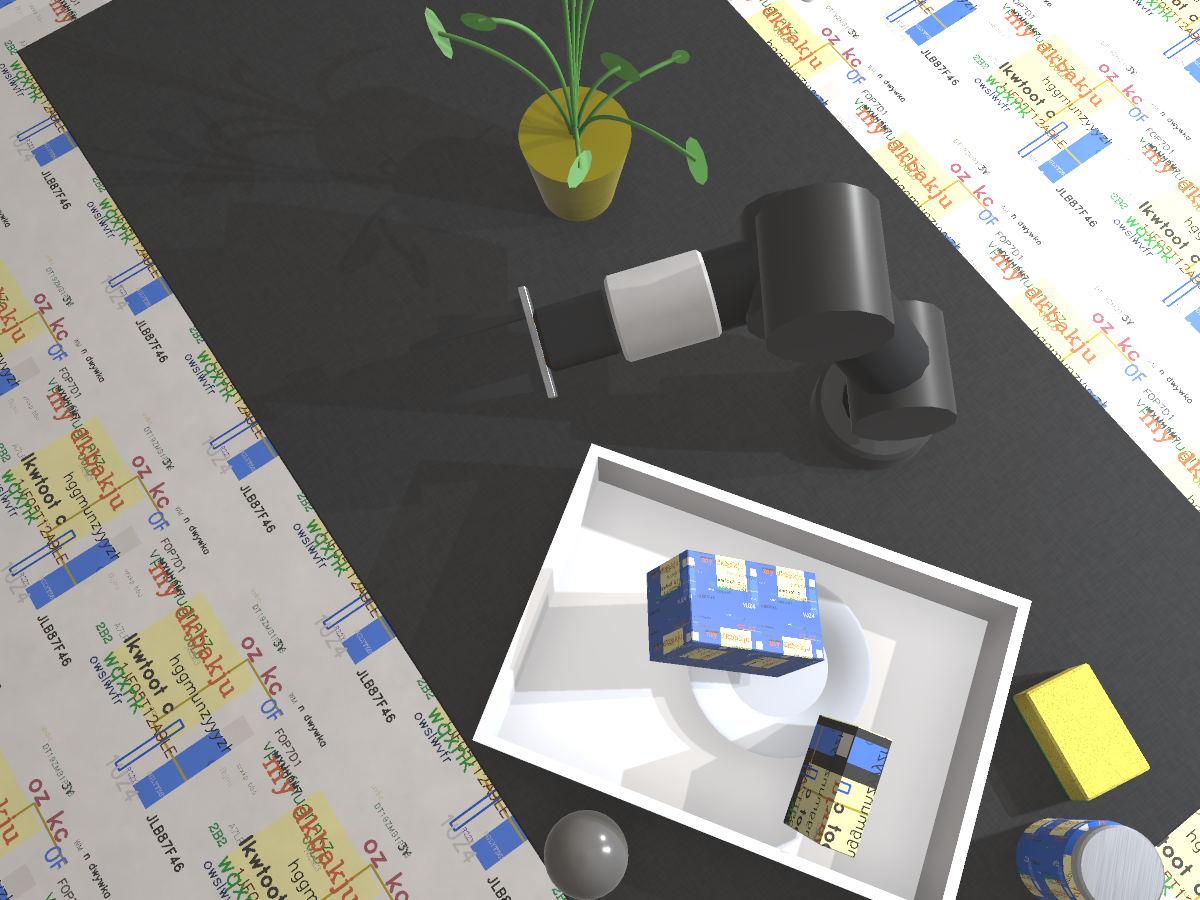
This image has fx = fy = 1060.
[request] how far is it the box at pixel column 837, row 784 to the jar at pixel column 1088, row 861
In centimetres, please. Tell me briefly.
[reply] About 17.9 cm, straight-line.
[request] For this image, determine the depth of the box at pixel column 837, row 784. In centimetres, please. Tell me briefly.
[reply] Maybe 79.8 cm.
[request] What's the camera's distance to the ball at pixel column 586, row 855, in centimetres? Tell me briefly.
[reply] The depth is 80.7 cm.
[request] The jar at pixel column 1088, row 861 is how far from the camera, in centimetres? Tell me briefly.
[reply] Looks like 75.4 cm.
[request] Please determine how far apart the surface at column 1035, row 125 and the ball at pixel column 586, row 855 are. In centimetres, please. Tell me briefly.
[reply] They're about 155.4 cm apart.
[request] I'd like to know the distance between the surface at column 999, row 718 and the surface at column 232, row 205. In centimetres, please. Tell me briefly.
[reply] approx 85.0 cm
[request] Need the closer of the surface at column 232, row 205 and the surface at column 769, row 245 to the camera. Tell me briefly.
[reply] The closer one is the surface at column 769, row 245.
